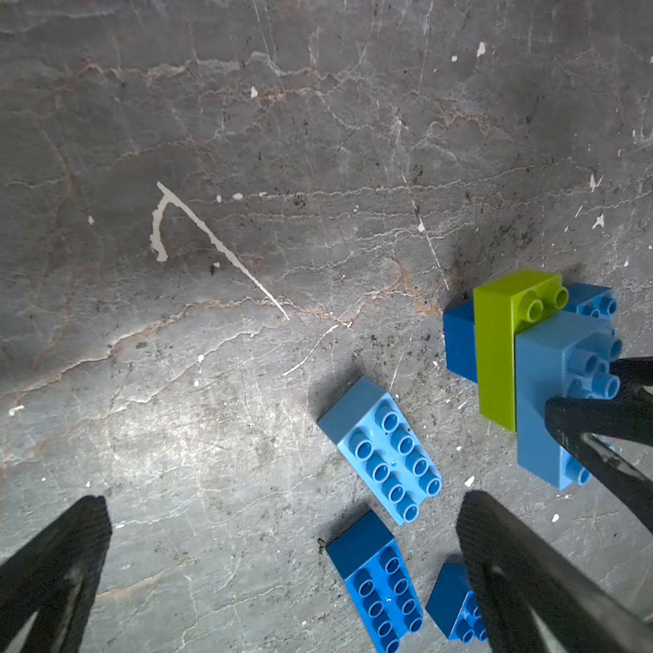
Of the small blue brick @ [365, 552] and the lime-green brick @ [525, 297], how many sit further left in the photo than the lime-green brick @ [525, 297]: one or none?

One.

After a horizontal flip of the image, would the blue square studded brick @ [365, 427] sit on the right side of the lime-green brick @ [525, 297]?

Yes.

Reading the photo row by row from the bottom, which of the blue square studded brick @ [365, 427] or the small blue brick @ [365, 552] would you reach first?

The small blue brick.

